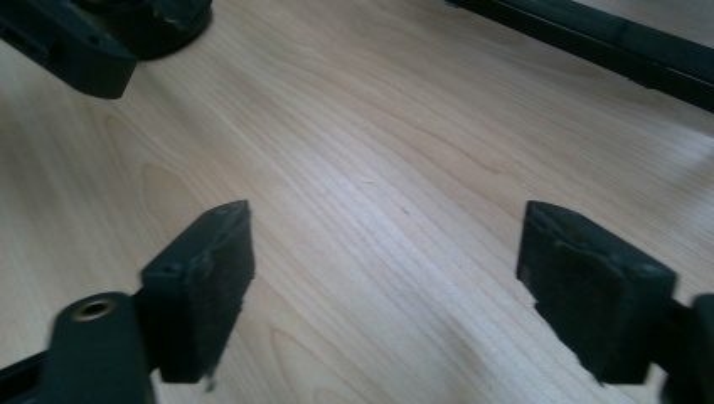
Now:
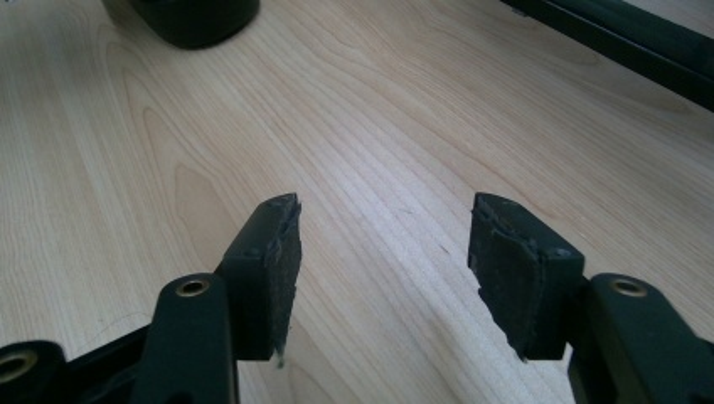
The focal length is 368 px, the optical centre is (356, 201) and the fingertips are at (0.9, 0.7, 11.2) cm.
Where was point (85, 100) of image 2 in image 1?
[42, 114]
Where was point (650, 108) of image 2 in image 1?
[570, 75]
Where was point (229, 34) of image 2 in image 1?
[185, 43]
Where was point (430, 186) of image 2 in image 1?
[394, 164]
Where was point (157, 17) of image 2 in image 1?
[116, 32]
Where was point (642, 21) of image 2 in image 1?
[561, 5]
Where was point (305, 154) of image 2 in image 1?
[269, 142]
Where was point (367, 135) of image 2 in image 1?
[325, 120]
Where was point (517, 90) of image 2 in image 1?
[456, 69]
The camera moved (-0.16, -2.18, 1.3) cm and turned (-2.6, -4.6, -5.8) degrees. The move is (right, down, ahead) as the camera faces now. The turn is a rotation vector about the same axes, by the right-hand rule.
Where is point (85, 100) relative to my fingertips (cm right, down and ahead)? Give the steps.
Same point in image 1: (42, 114)
Lens distortion: small
Corrected for the turn = (42, 114) rotated by (2.6, 4.6, 5.8) degrees = (97, 74)
Disparity in y = 74 - 100 = -26 px
Pixels from centre = 74 - 201 = -127 px
Depth = (focal length × move down - pixels from centre × move ahead) / disparity = (368 × (-2.18) - (-127) × 1.3) / (-26) = (-802.24 - (-165.1)) / (-26) = -637.14 / (-26) = 24.5 cm
Right of the camera ≈ -18.3 cm
Down from the camera ≈ -6.9 cm
From the fingertips = (right, down, depth) - fingertips = (-18.3, -6.9, 24.5) - (0.9, 0.7, 11.2) = (-19.2, -7.6, 13.3) cm
Between the fingers? no
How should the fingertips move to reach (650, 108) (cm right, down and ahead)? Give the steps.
Same point in image 1: (570, 75)
Lens distortion: small
Corrected for the turn = (570, 75) rotated by (2.6, 4.6, 5.8) degrees = (629, 74)
Disparity in y = 74 - 108 = -34 px
Pixels from centre = 74 - 201 = -127 px
Depth = (focal length × move down - pixels from centre × move ahead) / disparity = (368 × (-2.18) - (-127) × 1.3) / (-34) = (-802.24 - (-165.1)) / (-34) = -637.14 / (-34) = 18.7 cm
Right of the camera ≈ 15.2 cm
Down from the camera ≈ -4.8 cm
From the fingertips = (right, down, depth) - fingertips = (15.2, -4.8, 18.7) - (0.9, 0.7, 11.2) = (14.3, -5.5, 7.5) cm
Between the fingers? no
